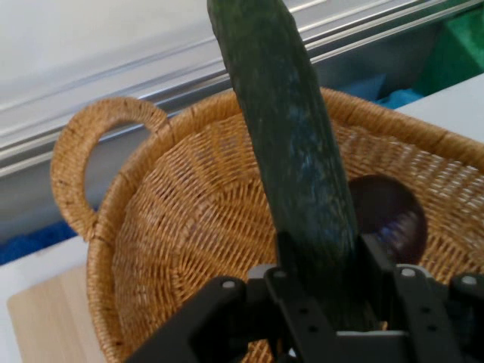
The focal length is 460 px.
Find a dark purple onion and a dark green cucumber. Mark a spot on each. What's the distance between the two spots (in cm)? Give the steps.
Dark purple onion: at (390, 215), depth ≈ 30.7 cm
Dark green cucumber: at (273, 76), depth ≈ 16.5 cm
Gap across the image ≈ 10.7 cm
Depth gap = 30.7 - 16.5 = 14.2 cm
Distance = √(gap across the image² + depth gap²) = √(10.7² + 14.2²) = 17.8 cm
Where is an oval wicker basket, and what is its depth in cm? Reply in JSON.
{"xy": [182, 219], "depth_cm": 37.7}
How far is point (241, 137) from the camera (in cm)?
39.4
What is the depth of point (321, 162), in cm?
16.6
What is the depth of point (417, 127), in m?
0.355
